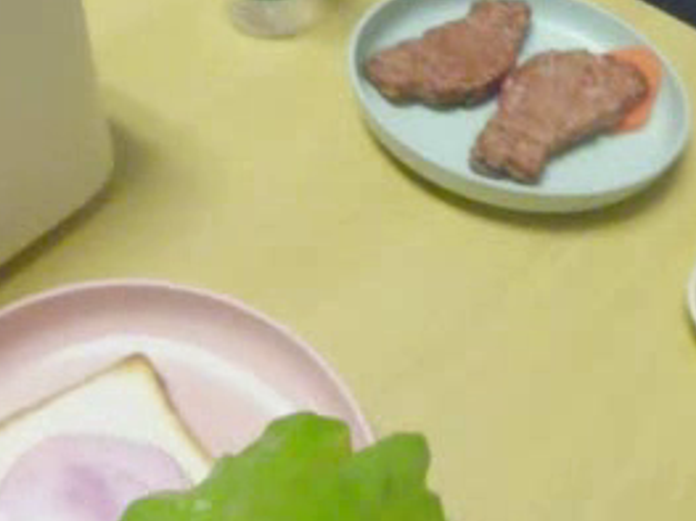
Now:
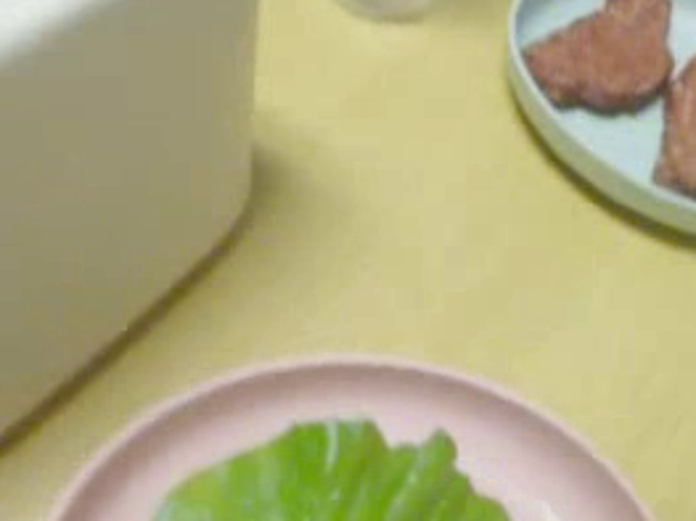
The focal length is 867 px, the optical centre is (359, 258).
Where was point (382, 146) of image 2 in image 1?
[237, 137]
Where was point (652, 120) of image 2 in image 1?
[484, 112]
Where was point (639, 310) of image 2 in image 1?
[432, 269]
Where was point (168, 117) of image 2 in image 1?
[4, 103]
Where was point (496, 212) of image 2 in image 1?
[321, 188]
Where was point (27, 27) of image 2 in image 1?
out of view
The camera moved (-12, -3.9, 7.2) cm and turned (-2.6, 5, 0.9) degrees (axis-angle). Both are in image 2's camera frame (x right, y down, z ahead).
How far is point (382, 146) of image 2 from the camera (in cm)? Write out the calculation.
In image 1: (237, 137)
Lens distortion: too large to triangulate
Depth ≈ 38.9 cm
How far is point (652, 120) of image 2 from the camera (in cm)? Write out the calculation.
In image 1: (484, 112)
Lens distortion: too large to triangulate
Depth ≈ 41.8 cm
